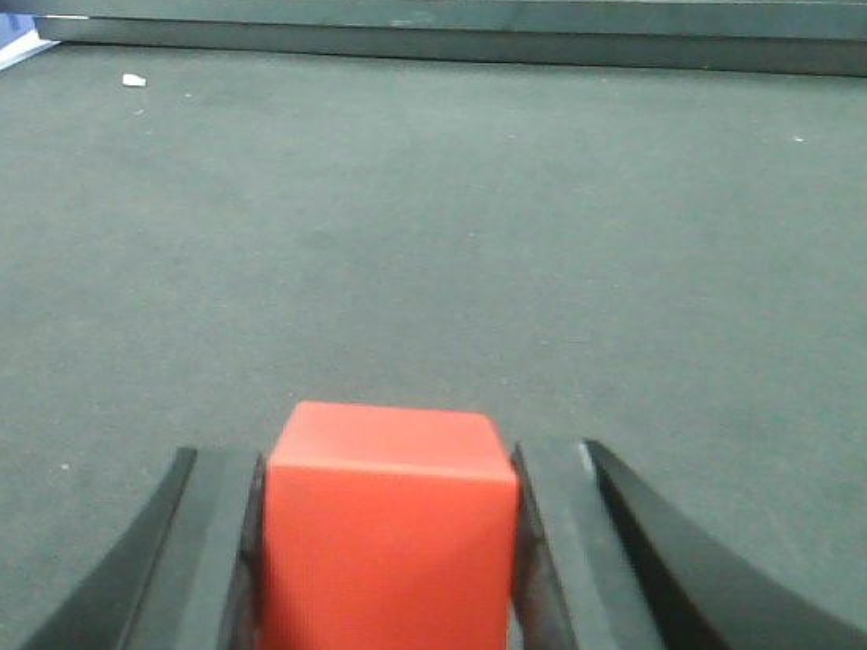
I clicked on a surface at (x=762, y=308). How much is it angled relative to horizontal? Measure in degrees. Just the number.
0
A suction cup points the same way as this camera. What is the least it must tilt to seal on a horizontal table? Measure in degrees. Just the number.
53
